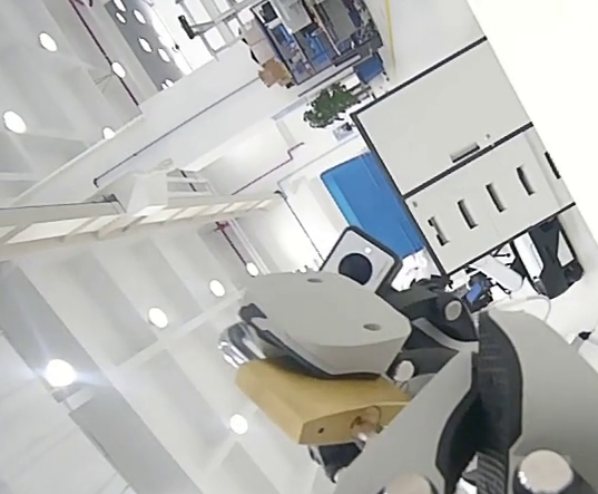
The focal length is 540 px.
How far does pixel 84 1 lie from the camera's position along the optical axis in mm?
7139

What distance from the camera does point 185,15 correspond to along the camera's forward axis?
6.863 m

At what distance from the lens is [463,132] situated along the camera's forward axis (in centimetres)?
205.2

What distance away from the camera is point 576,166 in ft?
1.712

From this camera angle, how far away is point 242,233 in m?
7.553

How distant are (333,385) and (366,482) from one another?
0.069m

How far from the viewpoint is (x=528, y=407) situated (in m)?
0.088

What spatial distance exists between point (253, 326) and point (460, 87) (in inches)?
81.43

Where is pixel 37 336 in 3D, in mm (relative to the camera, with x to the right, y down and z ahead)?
(-2142, 767, 5025)

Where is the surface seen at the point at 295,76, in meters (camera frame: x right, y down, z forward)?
(0.015, -1.745, 6.156)

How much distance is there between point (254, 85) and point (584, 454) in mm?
6109

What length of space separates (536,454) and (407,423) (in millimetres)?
28

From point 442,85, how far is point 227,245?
5726 millimetres

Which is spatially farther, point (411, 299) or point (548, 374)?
point (411, 299)

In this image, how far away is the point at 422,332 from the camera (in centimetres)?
20.0

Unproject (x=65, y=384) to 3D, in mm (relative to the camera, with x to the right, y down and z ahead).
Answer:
(-1949, 1174, 4977)

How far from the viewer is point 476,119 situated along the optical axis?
2041mm

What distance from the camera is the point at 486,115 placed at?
203.3 cm

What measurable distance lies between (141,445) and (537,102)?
498.0 centimetres
